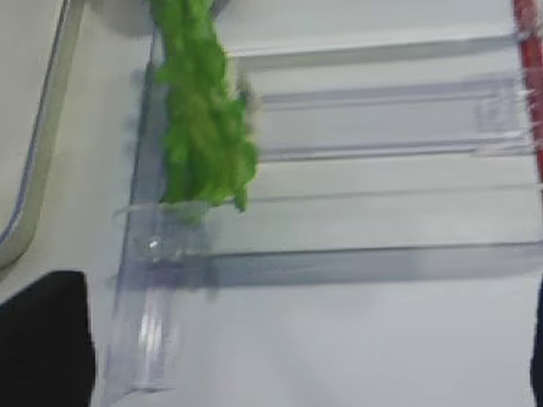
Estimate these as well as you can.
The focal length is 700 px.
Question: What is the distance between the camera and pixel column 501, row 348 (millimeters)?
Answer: Around 264 mm.

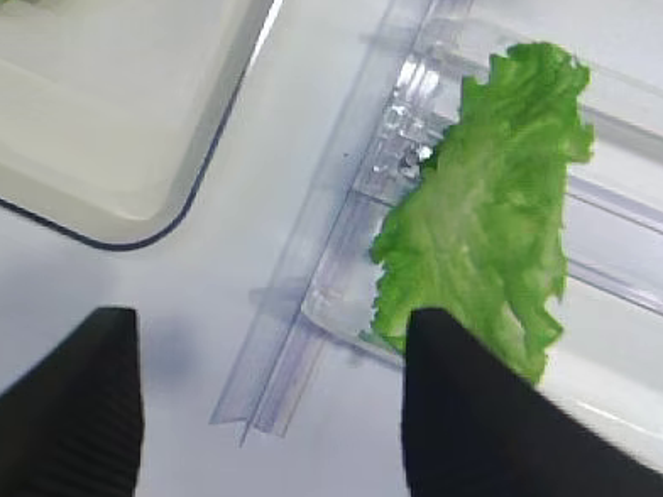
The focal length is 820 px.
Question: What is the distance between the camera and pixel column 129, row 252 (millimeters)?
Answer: Around 322 mm.

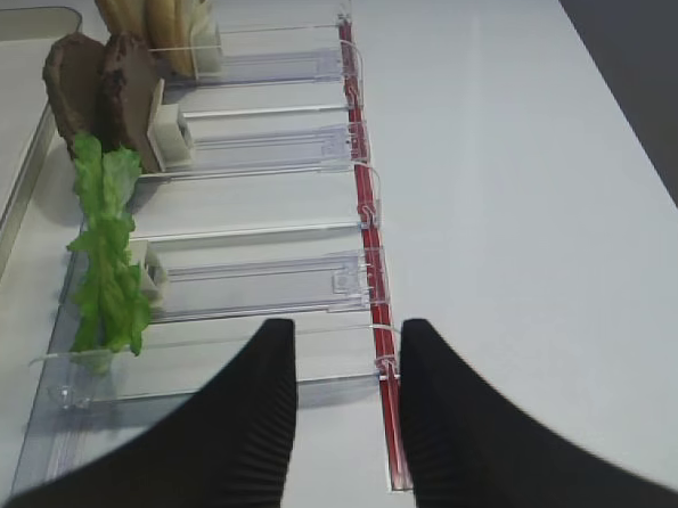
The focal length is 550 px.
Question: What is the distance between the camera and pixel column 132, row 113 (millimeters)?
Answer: Around 332 mm.

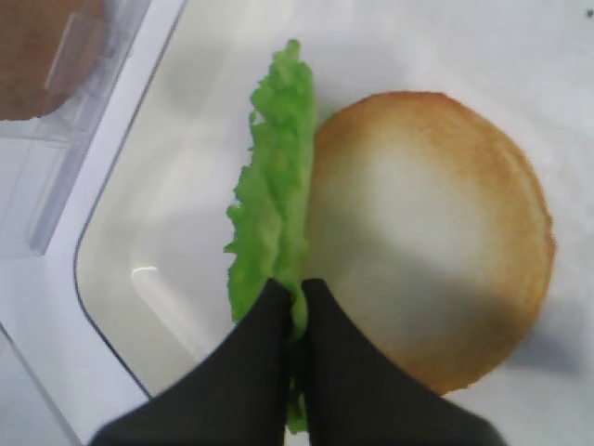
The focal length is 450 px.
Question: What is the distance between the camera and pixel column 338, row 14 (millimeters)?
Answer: Around 170 mm.

